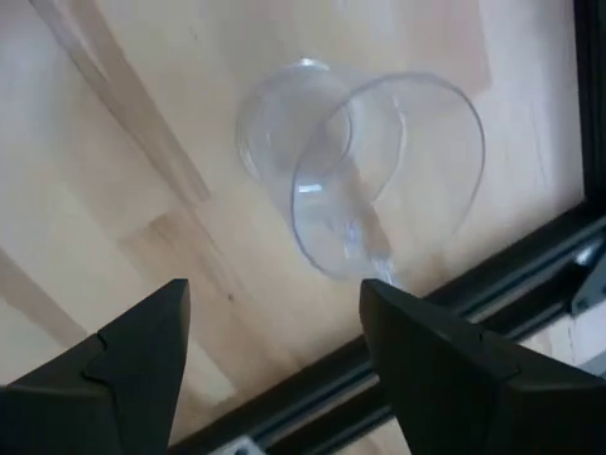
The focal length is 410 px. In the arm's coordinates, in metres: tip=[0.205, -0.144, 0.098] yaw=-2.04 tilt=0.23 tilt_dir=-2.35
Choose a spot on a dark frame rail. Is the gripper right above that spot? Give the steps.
Dark frame rail: pixel (529, 253)
Spot straight below the gripper: (220, 172)
Gap right in the picture: about 0.208 m
Gap up in the picture: about -0.068 m
Picture right, in the arm's axes = (cos(yaw), sin(yaw)) = (cos(-2.04), sin(-2.04)) = (-0.452, -0.892)
Picture up, in the arm's axes = (-sin(yaw), cos(yaw)) = (0.892, -0.452)
Move = gap right * picture right + gap up * picture up = 0.208 * (-0.452, -0.892) + (-0.068) * (0.892, -0.452) = (-0.155, -0.155) m
Goal = tip + move = (0.205, -0.144) + (-0.155, -0.155) = (0.050, -0.299) m
Length of the move = sqrt((-0.155)^2 + (-0.155)^2) = 0.219 m
Lined up (within 0.02 m)? 0.219 >= 0.02, so no
